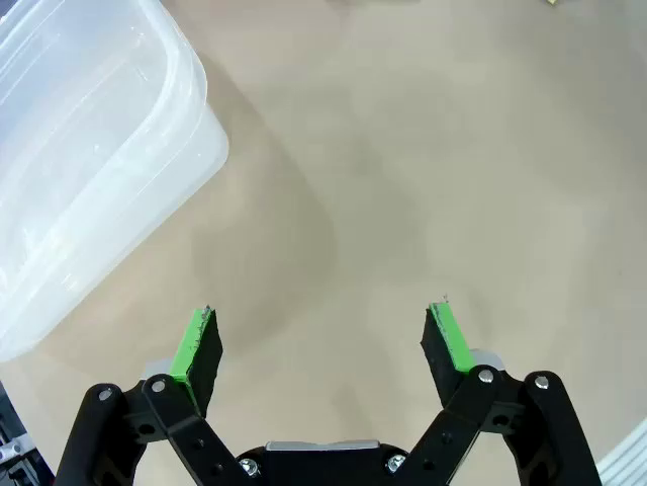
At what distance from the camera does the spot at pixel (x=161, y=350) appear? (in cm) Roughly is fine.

26 centimeters

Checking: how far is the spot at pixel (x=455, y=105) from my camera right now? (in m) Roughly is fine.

0.24 meters

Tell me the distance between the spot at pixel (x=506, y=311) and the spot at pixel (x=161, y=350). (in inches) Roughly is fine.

10 inches

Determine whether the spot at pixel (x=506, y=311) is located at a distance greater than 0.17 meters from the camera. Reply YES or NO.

YES

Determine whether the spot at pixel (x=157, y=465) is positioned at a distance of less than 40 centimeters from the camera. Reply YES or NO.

YES

